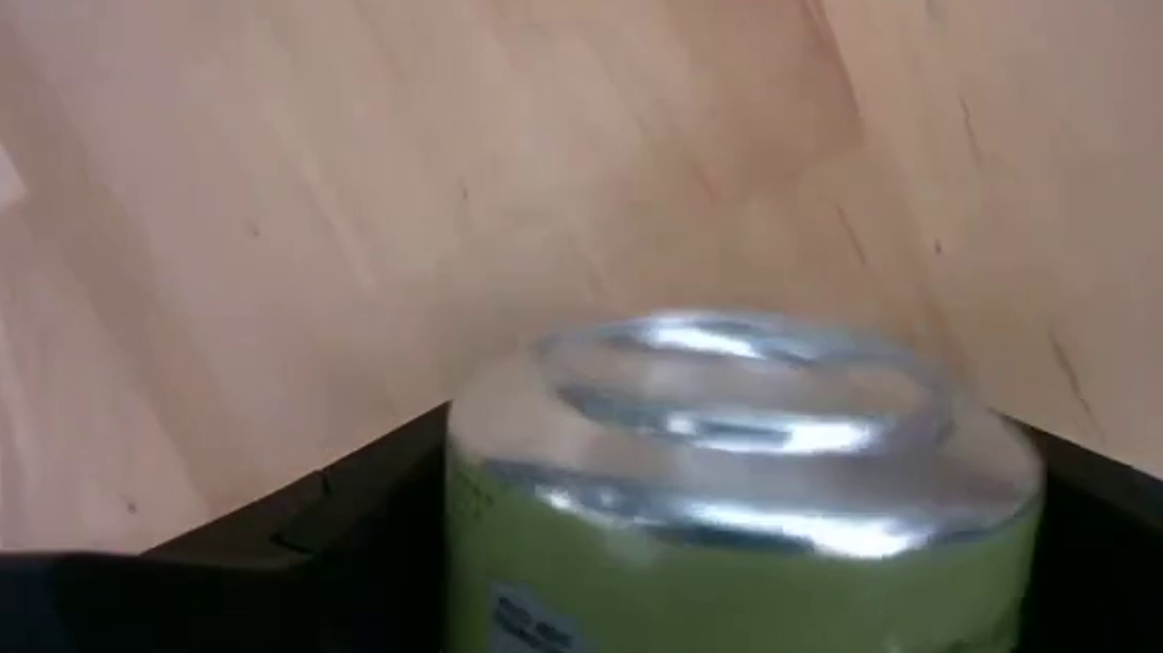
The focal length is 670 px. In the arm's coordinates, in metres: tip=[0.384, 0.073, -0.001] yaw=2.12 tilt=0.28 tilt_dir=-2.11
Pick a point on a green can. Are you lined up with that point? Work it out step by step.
Green can: at (744, 496)
Spot straight below the gripper: (710, 409)
Error right in the picture: about 0.005 m
Error up in the picture: about 0.003 m
Picture right, in the arm's axes = (cos(yaw), sin(yaw)) = (cos(2.12), sin(2.12)) = (-0.522, 0.853)
Picture up, in the arm's axes = (-sin(yaw), cos(yaw)) = (-0.853, -0.522)
Move = error right * picture right + error up * picture up = 0.005 * (-0.522, 0.853) + 0.003 * (-0.853, -0.522) = (-0.005, 0.003) m
New position = tip + move = (0.384, 0.073) + (-0.005, 0.003) = (0.379, 0.076) m
Length of the move = sqrt((-0.005)^2 + 0.003^2) = 0.006 m
Lined up (within 0.02 m)? 0.006 < 0.02, so yes
